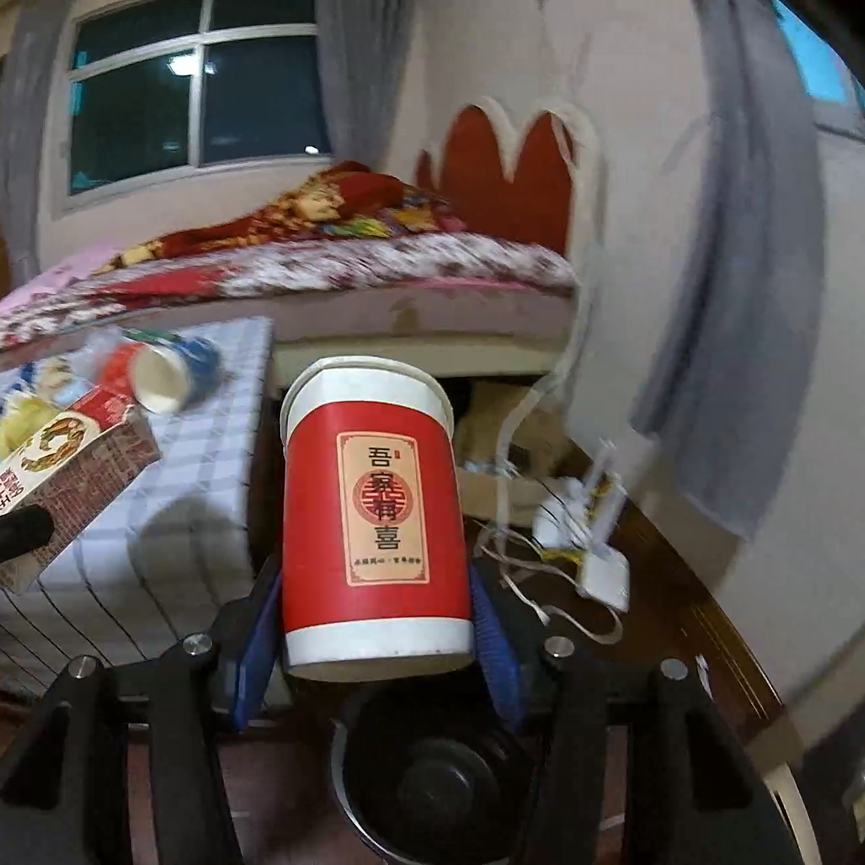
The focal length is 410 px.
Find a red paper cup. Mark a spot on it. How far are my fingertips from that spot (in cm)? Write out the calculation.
Where the fingertips would meet: pixel (378, 571), depth ≈ 12.9 cm
Red paper cup: pixel (376, 593), depth ≈ 9.2 cm
Ahead = object depth - fingertip depth = 9.2 - 12.9 = -3.7 cm
Right of the fingertips ≈ -0.1 cm
Down from the fingertips ≈ -0.5 cm
Straight-line distance = sqrt(ahead^2 + right^2 + down^2) = sqrt((-3.7)^2 + (-0.1)^2 + (-0.5)^2) = 3.7 cm
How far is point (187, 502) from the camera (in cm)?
25.0
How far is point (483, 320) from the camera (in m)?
0.830
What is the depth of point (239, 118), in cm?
152.3
